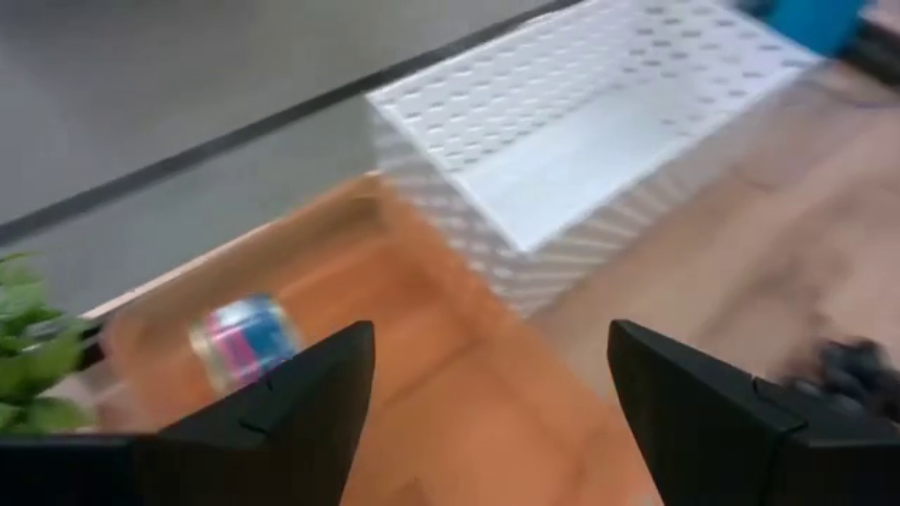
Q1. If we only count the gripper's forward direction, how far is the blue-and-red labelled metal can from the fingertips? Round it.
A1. 4 inches

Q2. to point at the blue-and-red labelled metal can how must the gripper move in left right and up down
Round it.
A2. 5 inches left and 3 inches down

